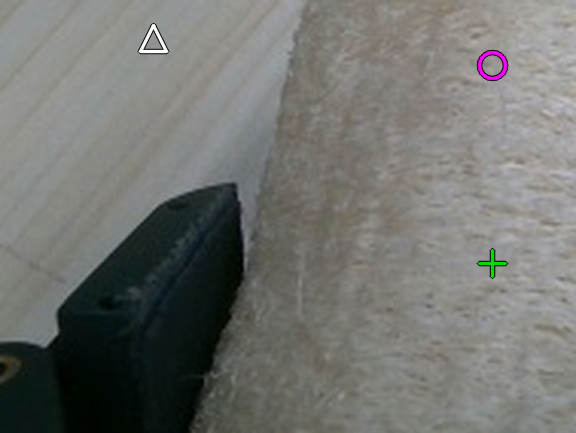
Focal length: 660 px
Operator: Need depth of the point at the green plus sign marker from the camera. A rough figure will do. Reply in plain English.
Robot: It's roughly 60mm from the lens.
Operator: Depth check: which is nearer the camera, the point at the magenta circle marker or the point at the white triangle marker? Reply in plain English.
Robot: Looks like the point at the magenta circle marker.
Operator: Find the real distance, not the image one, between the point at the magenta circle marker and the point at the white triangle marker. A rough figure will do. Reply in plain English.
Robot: They're about 103mm apart.
